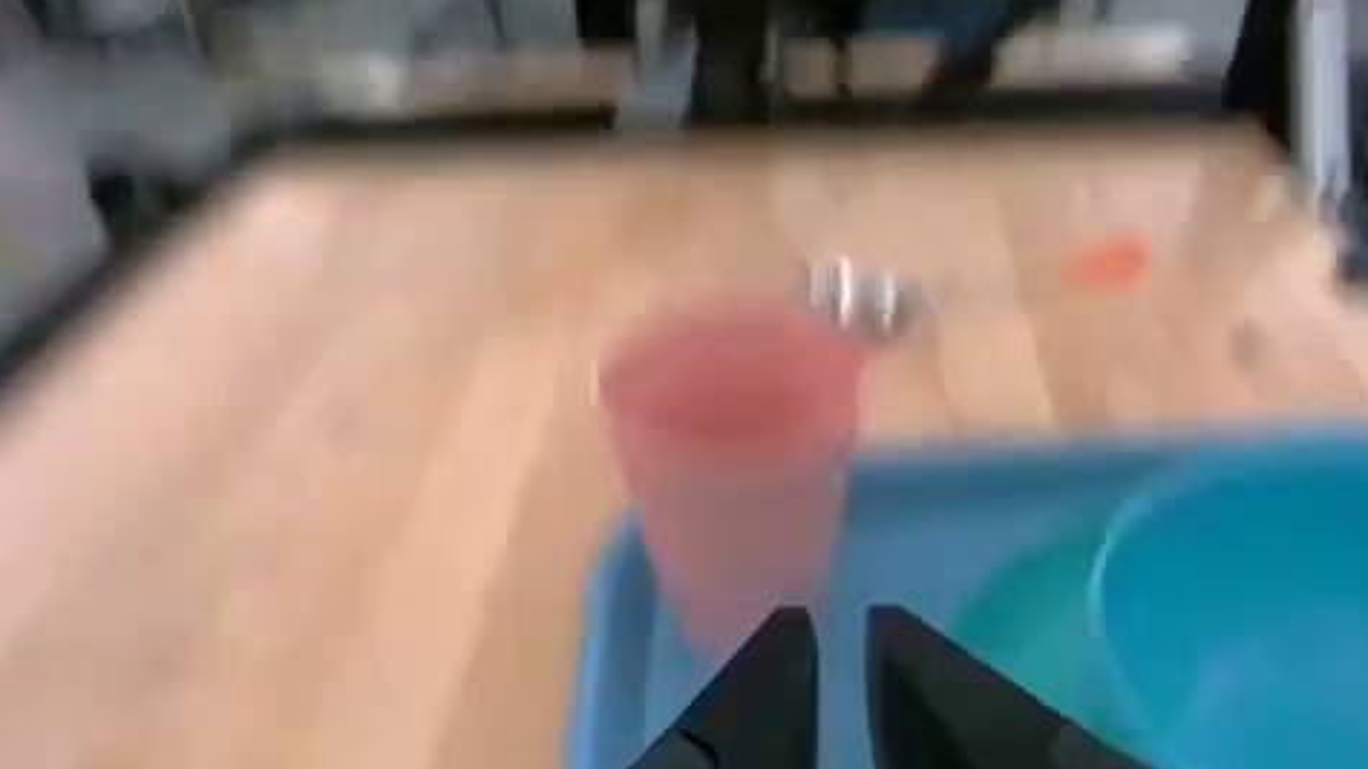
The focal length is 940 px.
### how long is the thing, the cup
I'd put the cup at 10.2 cm.

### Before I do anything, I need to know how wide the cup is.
About 6.7 cm.

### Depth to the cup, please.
Approximately 25.2 cm.

